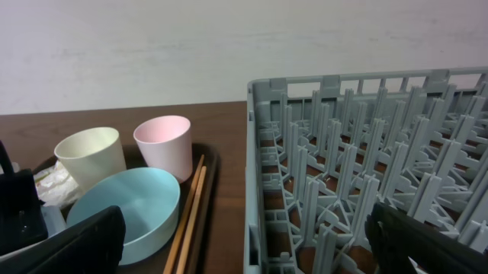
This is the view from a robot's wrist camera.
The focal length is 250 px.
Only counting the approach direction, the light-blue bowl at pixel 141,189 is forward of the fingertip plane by 201 millimetres.
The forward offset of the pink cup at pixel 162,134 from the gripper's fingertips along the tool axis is 270 millimetres.
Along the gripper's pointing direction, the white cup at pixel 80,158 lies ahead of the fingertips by 182 millimetres.
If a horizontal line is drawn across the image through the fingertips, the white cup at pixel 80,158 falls above it.
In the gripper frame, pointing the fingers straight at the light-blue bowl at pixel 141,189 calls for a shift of 137 millimetres to the left and 134 millimetres down.
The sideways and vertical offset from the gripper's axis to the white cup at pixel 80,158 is 193 millimetres to the left and 75 millimetres down.
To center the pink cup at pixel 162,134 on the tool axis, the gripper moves 123 millimetres to the left and 82 millimetres down.
